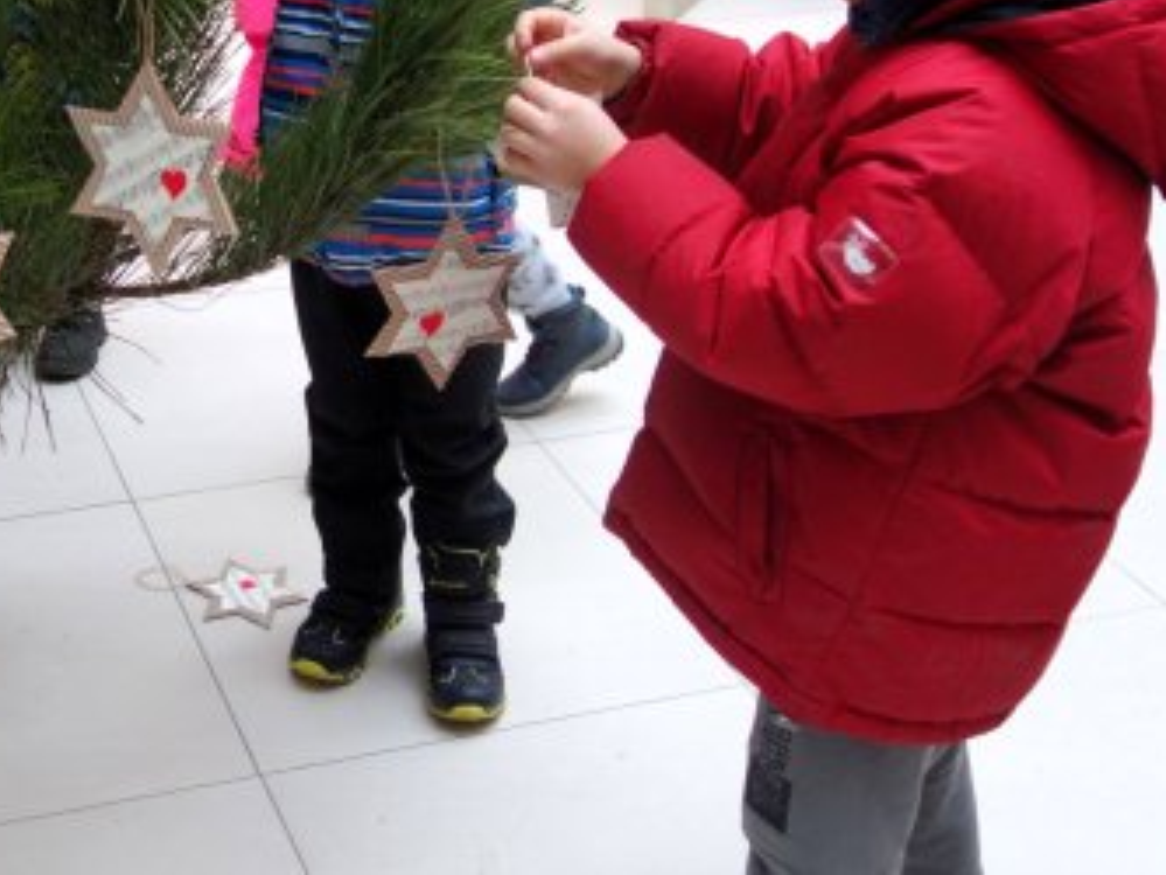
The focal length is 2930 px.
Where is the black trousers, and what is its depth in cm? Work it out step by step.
Pixel: (393, 446)
Endpoints: (355, 285), (397, 603)
Apparent span = √((397 - 355)² + (603 - 285)²) = 321 px
Real span ≈ 38.7 cm
Depth = focal length · real span / apparent span = 2930 · 38.7 / 321 = 353.2 cm
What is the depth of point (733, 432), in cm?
272.2
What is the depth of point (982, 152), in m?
2.457
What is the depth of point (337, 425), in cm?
352.1
